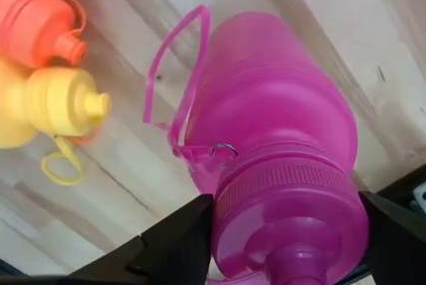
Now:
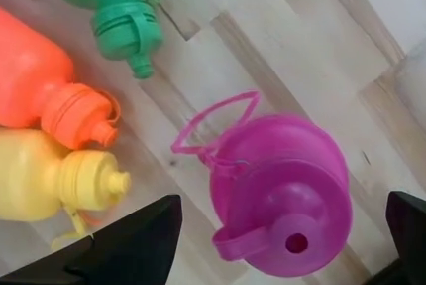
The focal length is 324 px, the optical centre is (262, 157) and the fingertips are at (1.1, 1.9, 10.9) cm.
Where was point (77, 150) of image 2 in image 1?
[41, 68]
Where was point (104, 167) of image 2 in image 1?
[77, 88]
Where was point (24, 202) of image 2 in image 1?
out of view
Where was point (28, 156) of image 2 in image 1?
out of view
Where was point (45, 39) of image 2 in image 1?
out of view
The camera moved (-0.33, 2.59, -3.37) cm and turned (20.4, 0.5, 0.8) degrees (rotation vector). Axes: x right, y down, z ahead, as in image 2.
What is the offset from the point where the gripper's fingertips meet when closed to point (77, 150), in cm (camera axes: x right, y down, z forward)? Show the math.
In image 1: (41, 68)
Lens distortion: small
With the camera's turn undone = (41, 68) rotated by (-20.4, -0.5, -0.8) degrees = (43, 188)
Shift in y = 188 - 150 = 38 px
Pixels from centre = 188 - 157 = 31 px
Depth = (focal length × move down - pixels from centre × move ahead) / shift = (324 × 2.59 - 31 × (-3.37)) / 38 = (839.16 - (-104.47)) / 38 = 943.63 / 38 = 24.8 cm
Right of the camera ≈ -14.3 cm
Down from the camera ≈ -0.6 cm
Offset = (right, down, depth) - fingertips = (-14.3, -0.6, 24.8) - (1.1, 1.9, 10.9) = (-15.4, -2.5, 13.9) cm
Between the fingers? no
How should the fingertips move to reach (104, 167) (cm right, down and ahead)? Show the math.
In image 1: (77, 88)
Lens distortion: small
With the camera's turn undone = (77, 88) rotated by (-20.4, -0.5, -0.8) degrees = (75, 207)
Shift in y = 207 - 167 = 40 px
Pixels from centre = 207 - 157 = 50 px
Depth = (focal length × move down - pixels from centre × move ahead) / shift = (324 × 2.59 - 50 × (-3.37)) / 40 = (839.16 - (-168.5)) / 40 = 1007.66 / 40 = 25.2 cm
Right of the camera = (x - centre x) × depth / focal length = (104 - 262) × 25.2 / 324 = -12.3 cm
Down from the camera = (y - centre y) × depth / focal length = (167 - 157) × 25.2 / 324 = 0.8 cm
Offset = (right, down, depth) - fingertips = (-12.3, 0.8, 25.2) - (1.1, 1.9, 10.9) = (-13.4, -1.1, 14.3) cm
Between the fingers? no
